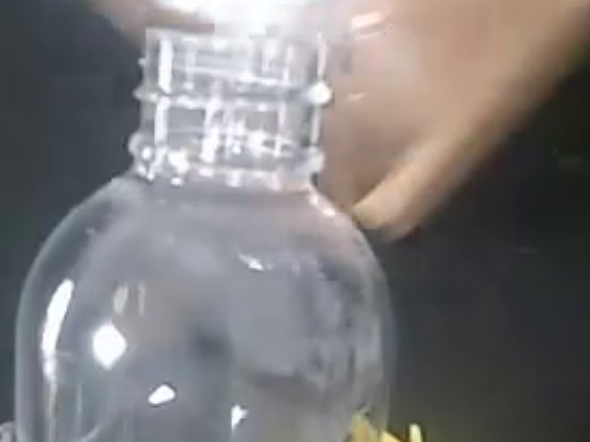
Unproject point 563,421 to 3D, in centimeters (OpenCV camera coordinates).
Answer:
(7.1, 5.4, 26.9)

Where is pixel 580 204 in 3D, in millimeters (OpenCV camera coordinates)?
(76, -4, 277)

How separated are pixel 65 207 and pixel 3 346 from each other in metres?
0.055

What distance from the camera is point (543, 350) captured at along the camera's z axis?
0.895 feet

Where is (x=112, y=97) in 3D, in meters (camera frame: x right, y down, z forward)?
(-0.061, -0.042, 0.326)

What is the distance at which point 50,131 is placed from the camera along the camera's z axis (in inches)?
13.13

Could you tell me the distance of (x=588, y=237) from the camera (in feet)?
0.901

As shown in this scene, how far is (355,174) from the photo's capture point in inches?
11.53

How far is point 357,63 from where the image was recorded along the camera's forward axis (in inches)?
11.75

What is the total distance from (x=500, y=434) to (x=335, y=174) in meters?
0.087

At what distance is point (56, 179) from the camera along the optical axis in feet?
1.079

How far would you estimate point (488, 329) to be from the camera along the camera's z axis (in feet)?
0.906

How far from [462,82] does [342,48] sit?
0.121 ft

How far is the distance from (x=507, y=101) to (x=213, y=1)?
0.365 feet

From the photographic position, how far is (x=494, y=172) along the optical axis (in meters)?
0.283

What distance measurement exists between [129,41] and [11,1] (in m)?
0.055

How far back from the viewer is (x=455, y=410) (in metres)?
0.275
